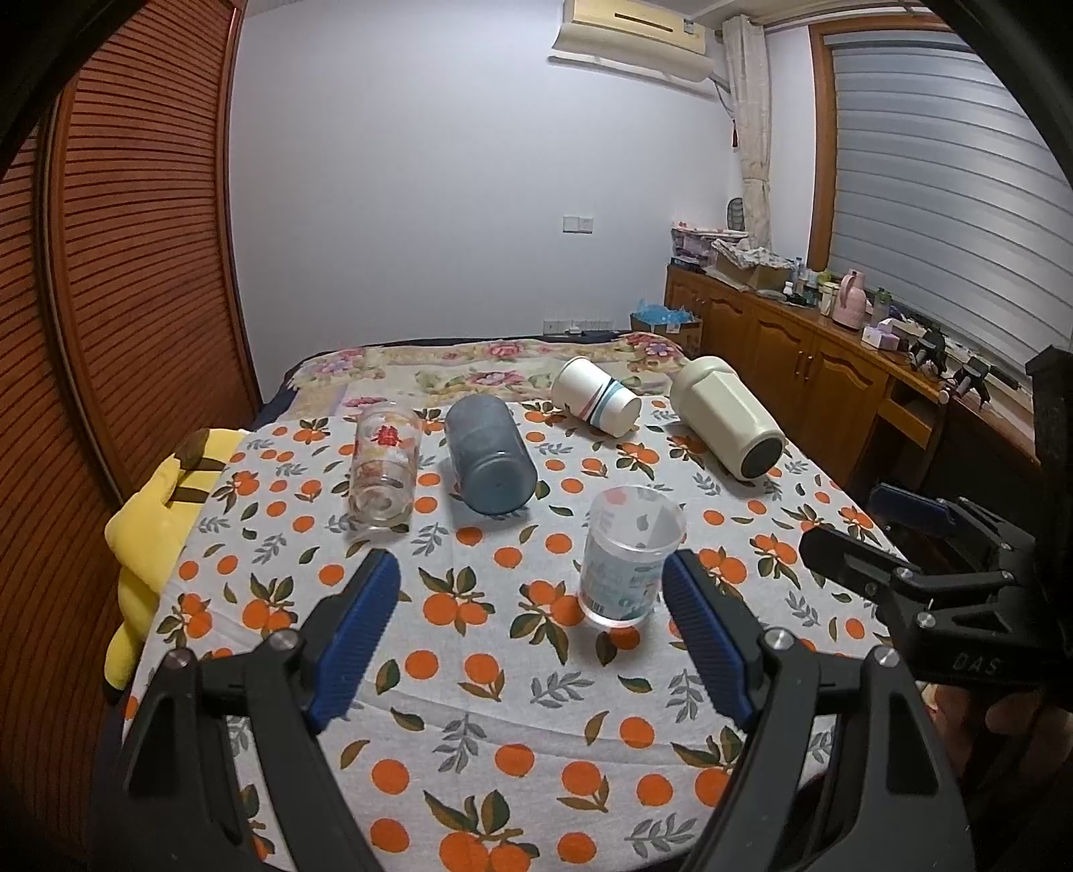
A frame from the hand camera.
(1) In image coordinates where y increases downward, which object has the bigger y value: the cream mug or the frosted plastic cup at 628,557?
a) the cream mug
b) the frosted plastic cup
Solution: b) the frosted plastic cup
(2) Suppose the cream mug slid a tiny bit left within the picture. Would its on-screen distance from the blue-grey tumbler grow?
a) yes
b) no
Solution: b) no
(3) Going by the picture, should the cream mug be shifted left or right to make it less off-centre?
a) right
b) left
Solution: b) left
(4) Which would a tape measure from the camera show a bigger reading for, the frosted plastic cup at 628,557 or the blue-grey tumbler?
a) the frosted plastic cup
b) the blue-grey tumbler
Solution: b) the blue-grey tumbler
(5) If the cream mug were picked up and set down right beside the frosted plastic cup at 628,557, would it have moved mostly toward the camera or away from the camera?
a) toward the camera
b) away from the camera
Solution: a) toward the camera
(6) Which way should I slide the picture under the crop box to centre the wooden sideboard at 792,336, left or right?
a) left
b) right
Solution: a) left
